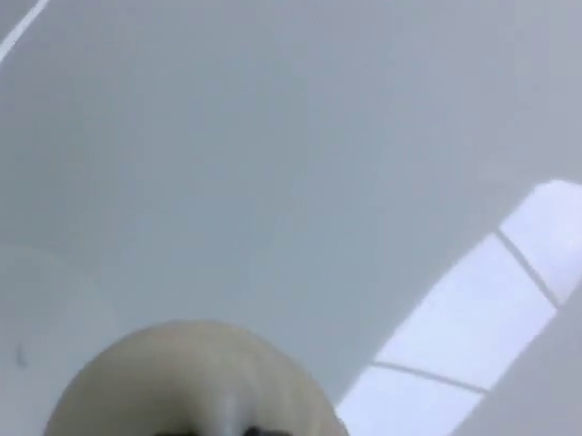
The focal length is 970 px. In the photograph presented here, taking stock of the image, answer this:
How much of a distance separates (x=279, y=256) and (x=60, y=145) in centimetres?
4.9

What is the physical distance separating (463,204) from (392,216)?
1.8cm

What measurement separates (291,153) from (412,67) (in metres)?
0.034

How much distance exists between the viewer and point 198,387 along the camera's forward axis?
0.355 ft

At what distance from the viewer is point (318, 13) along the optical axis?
7.77 inches

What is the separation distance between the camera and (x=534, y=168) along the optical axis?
223 mm

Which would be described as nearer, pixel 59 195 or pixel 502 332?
pixel 59 195

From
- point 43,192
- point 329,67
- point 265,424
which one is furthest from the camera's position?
point 329,67

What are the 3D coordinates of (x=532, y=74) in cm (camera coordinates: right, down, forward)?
(5.2, -3.1, 22.2)

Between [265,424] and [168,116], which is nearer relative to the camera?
[265,424]

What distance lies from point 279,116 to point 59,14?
0.156 feet

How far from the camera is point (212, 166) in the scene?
0.186m

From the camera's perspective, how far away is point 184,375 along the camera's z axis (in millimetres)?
109

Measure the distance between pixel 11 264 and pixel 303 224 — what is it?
59mm

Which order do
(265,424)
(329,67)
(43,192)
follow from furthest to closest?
(329,67), (43,192), (265,424)

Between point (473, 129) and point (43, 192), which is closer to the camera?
point (43, 192)

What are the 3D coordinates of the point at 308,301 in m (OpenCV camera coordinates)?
(0.004, 0.017, 0.196)

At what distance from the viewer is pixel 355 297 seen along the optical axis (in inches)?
7.95

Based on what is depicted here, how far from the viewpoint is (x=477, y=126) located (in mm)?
216

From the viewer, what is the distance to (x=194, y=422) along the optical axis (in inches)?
4.16

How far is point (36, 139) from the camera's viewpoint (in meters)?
0.170

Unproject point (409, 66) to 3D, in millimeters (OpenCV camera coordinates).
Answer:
(24, -31, 208)

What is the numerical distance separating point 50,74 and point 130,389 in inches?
3.08
